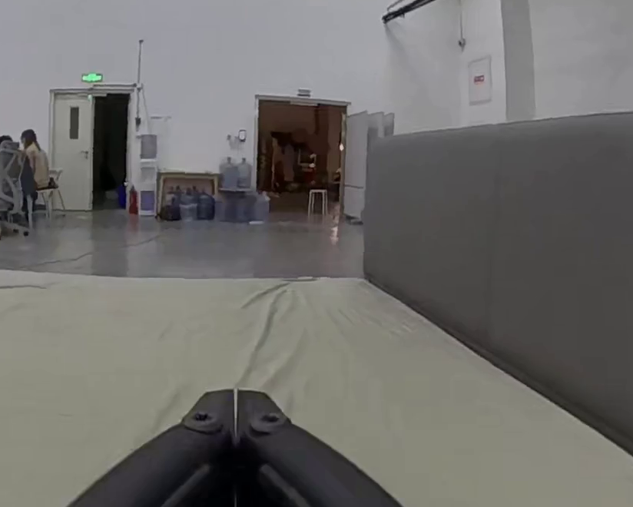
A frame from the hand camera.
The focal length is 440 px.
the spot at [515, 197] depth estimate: 0.820 metres
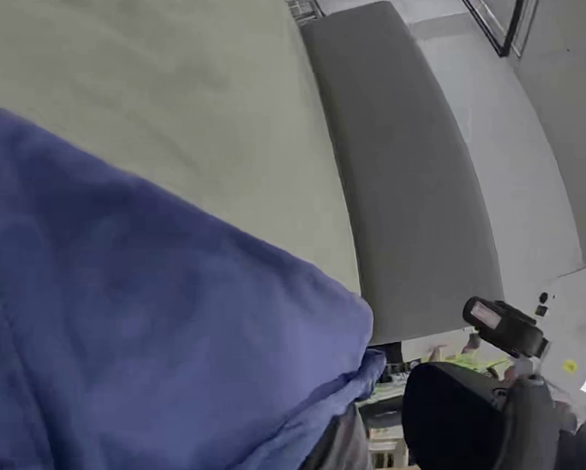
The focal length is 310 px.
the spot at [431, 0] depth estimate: 6.186 metres
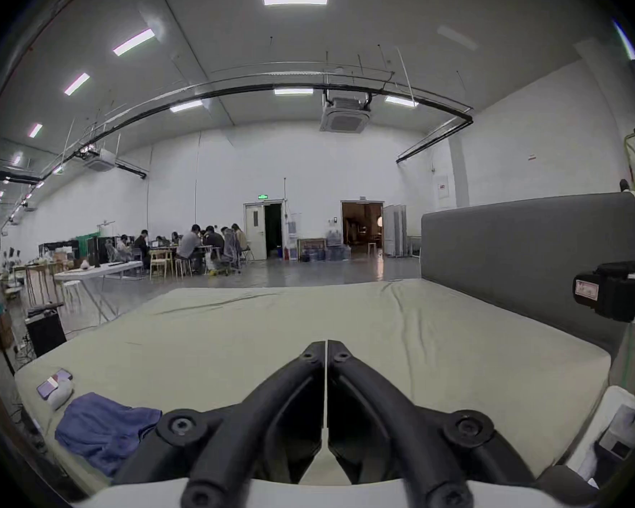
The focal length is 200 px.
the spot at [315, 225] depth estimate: 7.192 metres
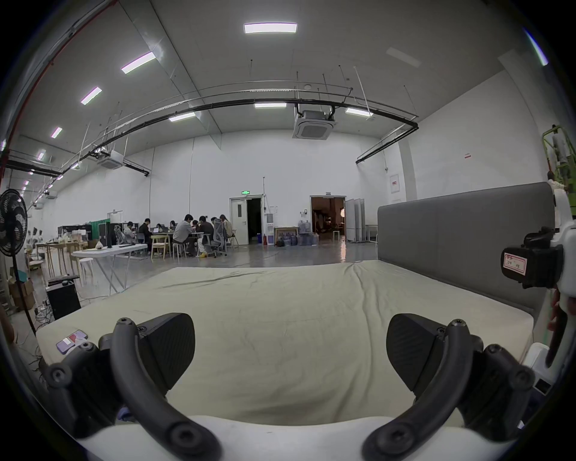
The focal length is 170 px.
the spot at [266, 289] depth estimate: 0.921 metres
